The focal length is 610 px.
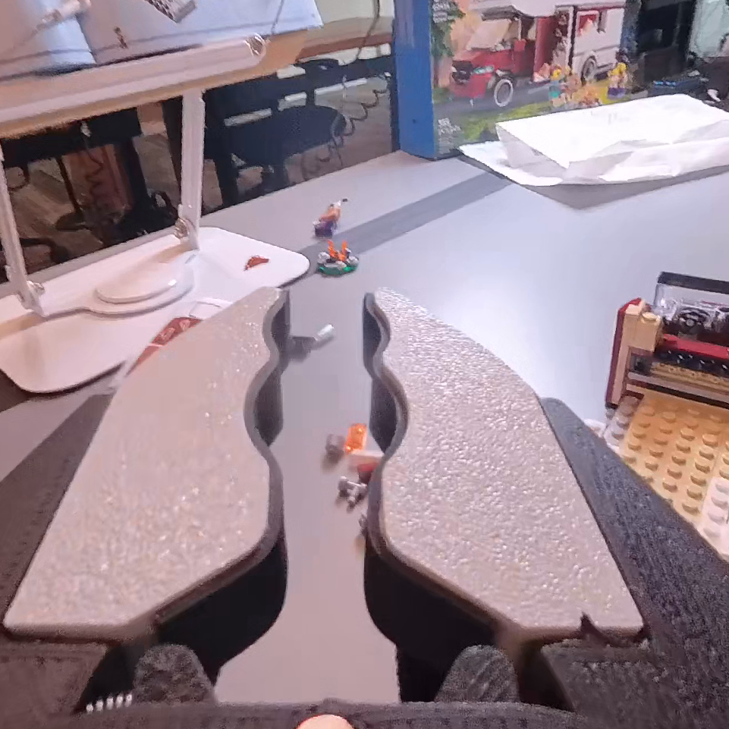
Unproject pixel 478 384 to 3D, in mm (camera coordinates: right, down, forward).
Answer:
(18, 3, 99)

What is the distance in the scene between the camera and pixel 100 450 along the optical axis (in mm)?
83

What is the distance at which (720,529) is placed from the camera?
0.716 feet

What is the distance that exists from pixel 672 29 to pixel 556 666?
434.1 cm

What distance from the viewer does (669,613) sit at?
0.068 m

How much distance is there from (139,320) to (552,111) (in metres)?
0.543

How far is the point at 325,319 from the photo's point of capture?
0.401 meters

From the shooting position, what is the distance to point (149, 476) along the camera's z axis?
8.0cm

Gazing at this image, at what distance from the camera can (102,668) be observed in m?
0.060

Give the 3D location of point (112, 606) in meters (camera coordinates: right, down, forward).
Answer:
(-0.027, 0.026, 0.065)

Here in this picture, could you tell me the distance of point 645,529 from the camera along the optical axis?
7.8 cm

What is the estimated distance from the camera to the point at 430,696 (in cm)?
19.4

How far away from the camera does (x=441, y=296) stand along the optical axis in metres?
0.417

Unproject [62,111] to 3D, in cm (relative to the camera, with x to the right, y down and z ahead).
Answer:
(-17.1, -14.2, 32.7)
